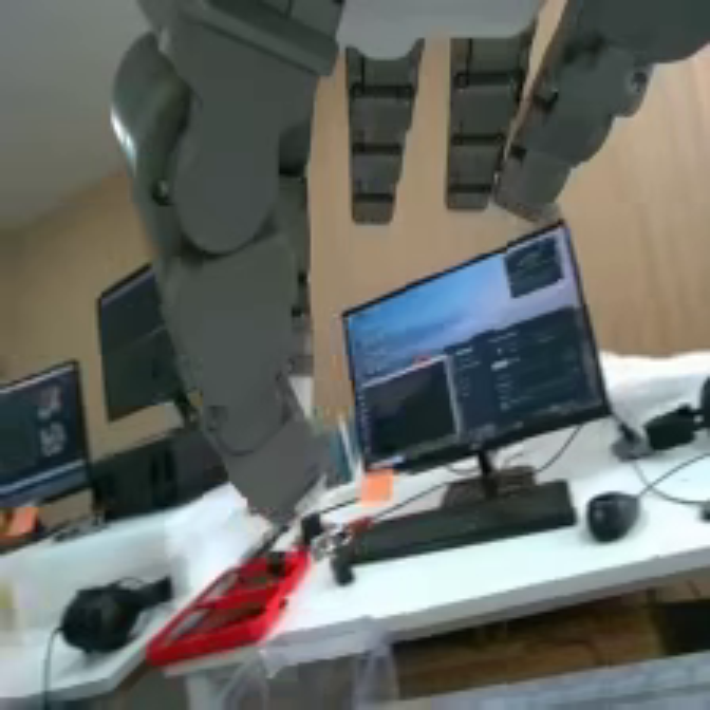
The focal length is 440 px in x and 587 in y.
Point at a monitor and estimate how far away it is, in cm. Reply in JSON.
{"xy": [499, 350], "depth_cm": 96.1}
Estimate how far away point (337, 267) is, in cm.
295.2
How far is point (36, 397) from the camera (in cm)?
142.5
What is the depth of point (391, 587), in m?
0.700
